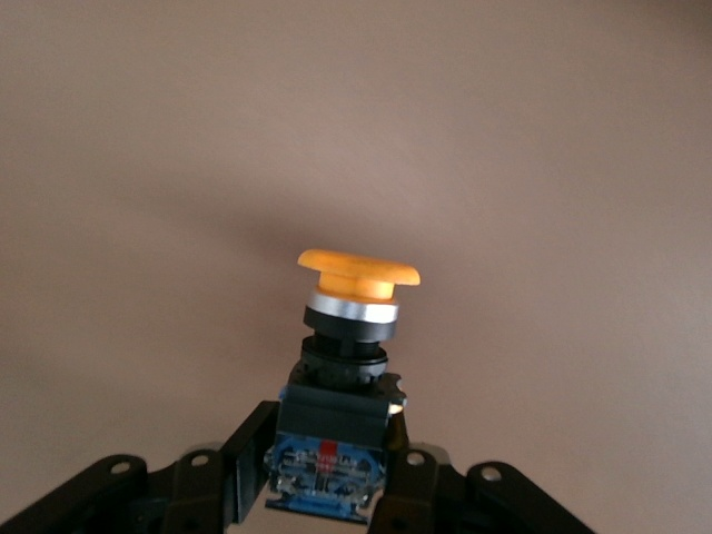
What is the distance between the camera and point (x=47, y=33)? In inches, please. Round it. 13 in
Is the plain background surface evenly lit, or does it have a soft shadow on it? It has a soft shadow
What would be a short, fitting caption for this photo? Gripper holding an orange-topped push button
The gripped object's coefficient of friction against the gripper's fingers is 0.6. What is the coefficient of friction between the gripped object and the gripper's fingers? 0.6
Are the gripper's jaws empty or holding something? Holding something
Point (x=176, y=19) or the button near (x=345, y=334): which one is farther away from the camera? point (x=176, y=19)
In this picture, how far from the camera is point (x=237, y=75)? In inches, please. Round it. 13 in
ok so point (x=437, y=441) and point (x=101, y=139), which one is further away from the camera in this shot point (x=437, y=441)
